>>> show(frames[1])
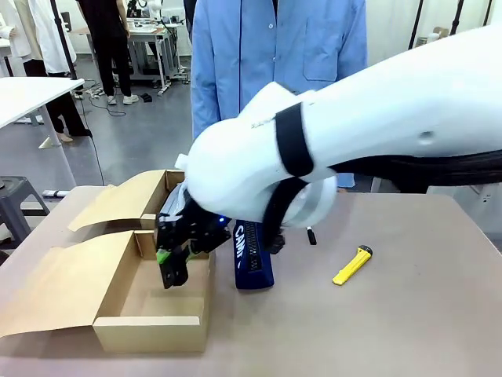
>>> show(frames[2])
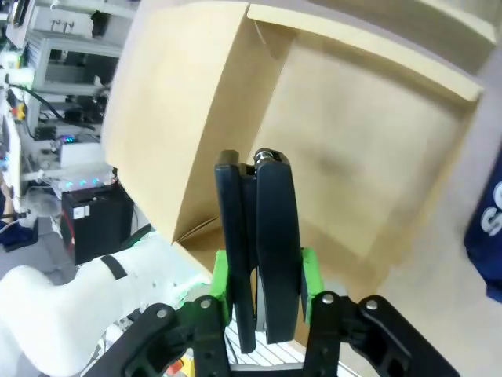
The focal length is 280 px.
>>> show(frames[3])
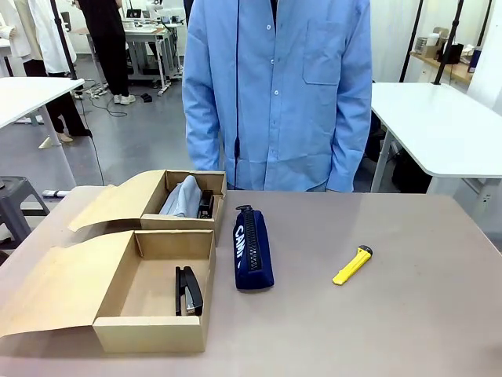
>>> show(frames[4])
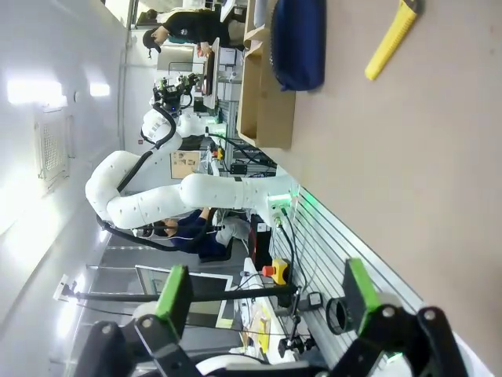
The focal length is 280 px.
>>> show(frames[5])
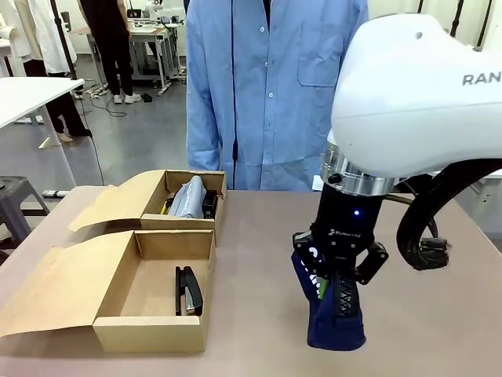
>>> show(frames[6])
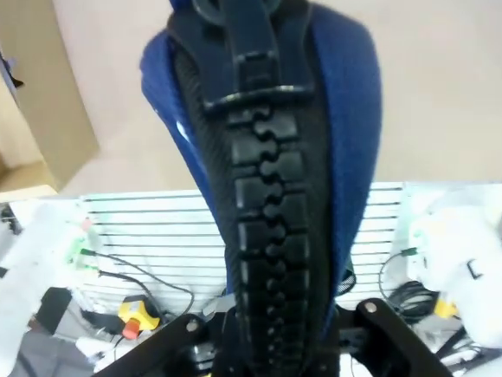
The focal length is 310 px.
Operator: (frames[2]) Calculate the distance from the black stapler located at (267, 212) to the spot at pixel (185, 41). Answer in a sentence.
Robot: The straight-line distance between the black stapler located at (267, 212) and the spot at pixel (185, 41) is 21.7 centimetres.
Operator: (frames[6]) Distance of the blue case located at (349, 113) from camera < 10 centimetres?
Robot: yes
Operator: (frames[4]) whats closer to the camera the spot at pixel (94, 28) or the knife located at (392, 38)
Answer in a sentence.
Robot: Weighing the spot at pixel (94, 28) against the knife located at (392, 38) for camera distance, the nearer is the knife located at (392, 38).
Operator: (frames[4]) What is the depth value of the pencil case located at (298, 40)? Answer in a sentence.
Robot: The camera is separated from the pencil case located at (298, 40) by 46.4 centimetres.
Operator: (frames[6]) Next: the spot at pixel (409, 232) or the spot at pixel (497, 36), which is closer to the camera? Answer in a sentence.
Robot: Of the spot at pixel (497, 36) and the spot at pixel (409, 232), the one nearer the lens is the spot at pixel (497, 36).
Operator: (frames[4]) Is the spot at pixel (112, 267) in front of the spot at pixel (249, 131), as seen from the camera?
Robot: no
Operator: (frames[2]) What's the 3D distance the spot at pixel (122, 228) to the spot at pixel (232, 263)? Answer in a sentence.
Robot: The actual distance between the spot at pixel (122, 228) and the spot at pixel (232, 263) is close to 214.8 centimetres.
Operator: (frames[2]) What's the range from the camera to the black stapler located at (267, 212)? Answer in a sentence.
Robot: In camera coordinates, the black stapler located at (267, 212) has a depth of 11.9 centimetres.
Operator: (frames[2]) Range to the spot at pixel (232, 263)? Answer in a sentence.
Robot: From the lens, the spot at pixel (232, 263) is about 12.9 centimetres away.
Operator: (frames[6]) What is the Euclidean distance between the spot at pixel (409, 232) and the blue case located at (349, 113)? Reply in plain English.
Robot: Straight-line distance, the spot at pixel (409, 232) to the blue case located at (349, 113): 51.5 centimetres.
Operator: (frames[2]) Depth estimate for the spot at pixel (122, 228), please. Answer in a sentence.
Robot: Relative to the camera, the spot at pixel (122, 228) sits at a depth of 202.3 centimetres.
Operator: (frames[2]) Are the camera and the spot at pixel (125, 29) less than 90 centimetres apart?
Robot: no
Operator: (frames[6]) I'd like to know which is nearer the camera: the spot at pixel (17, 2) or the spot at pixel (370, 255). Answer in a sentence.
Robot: Between the spot at pixel (370, 255) and the spot at pixel (17, 2), the nearer to the camera turns out to be the spot at pixel (17, 2).
